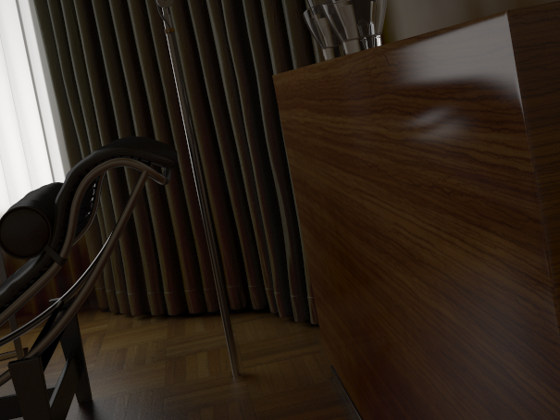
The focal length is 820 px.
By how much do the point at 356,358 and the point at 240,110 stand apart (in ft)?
4.66

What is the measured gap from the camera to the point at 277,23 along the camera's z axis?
276 centimetres

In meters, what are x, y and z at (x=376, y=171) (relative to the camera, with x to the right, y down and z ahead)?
(0.15, -0.06, 1.24)

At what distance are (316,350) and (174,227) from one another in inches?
35.2

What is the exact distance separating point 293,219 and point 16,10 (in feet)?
5.61

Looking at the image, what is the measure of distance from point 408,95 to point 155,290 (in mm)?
2569

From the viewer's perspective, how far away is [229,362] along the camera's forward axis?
9.00 feet

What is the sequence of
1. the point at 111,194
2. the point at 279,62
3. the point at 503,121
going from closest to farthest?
the point at 503,121
the point at 279,62
the point at 111,194

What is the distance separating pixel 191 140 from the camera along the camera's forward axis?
248 cm

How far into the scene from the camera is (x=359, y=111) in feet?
4.16

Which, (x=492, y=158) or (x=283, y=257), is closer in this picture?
(x=492, y=158)

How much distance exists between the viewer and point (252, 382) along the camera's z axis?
8.27 feet

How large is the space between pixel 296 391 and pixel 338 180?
3.22 ft

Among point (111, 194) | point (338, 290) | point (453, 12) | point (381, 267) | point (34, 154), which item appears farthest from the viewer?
point (34, 154)

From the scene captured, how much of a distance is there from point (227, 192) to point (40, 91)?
3.53ft

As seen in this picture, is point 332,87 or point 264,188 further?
point 264,188

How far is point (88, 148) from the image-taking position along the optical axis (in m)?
3.54

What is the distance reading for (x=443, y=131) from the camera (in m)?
0.88

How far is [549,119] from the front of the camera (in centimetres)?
67

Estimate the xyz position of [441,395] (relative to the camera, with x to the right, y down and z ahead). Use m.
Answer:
(0.22, 0.25, 1.14)

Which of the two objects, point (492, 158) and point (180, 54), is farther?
point (180, 54)

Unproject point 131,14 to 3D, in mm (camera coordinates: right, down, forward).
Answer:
(-586, -773, 3169)

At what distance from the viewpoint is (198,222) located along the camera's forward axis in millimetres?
3261
